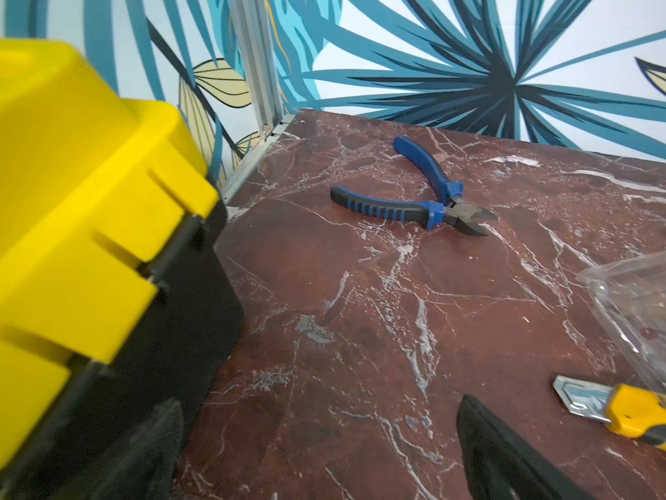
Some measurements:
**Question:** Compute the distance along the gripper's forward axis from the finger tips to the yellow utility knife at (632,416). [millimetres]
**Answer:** 41 mm from the fingertips.

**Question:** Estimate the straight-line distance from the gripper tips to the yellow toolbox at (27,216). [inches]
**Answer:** The gap is 3.8 in.

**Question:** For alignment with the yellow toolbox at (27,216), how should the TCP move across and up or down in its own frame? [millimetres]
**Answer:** In the gripper frame, pointing the fingers straight at the yellow toolbox at (27,216) calls for a shift of 74 mm to the left and 63 mm up.

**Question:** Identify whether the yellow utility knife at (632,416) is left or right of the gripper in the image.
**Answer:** I'm going with right.

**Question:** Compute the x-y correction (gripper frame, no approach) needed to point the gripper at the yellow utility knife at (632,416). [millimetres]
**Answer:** It's 182 mm to the right and 65 mm down in the gripper's frame.

